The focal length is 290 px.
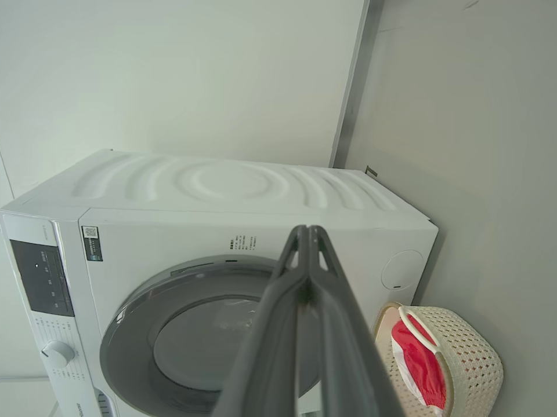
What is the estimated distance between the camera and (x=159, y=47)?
2.437 feet

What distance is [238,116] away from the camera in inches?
33.00

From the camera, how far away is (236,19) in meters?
0.75

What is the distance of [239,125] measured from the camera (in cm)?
85.2

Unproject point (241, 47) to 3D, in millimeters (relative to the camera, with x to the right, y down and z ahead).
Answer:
(-99, -437, 776)

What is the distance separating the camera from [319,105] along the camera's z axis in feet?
2.82

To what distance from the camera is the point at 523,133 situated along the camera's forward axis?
0.37 meters

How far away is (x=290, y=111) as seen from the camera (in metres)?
0.84

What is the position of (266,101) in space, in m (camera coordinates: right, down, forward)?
(-0.035, -0.307, 0.826)

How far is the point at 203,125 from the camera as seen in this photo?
2.784 feet

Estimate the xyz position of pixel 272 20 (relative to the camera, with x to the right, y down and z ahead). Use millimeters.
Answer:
(-15, -505, 761)

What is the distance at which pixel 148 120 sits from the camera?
0.82 meters
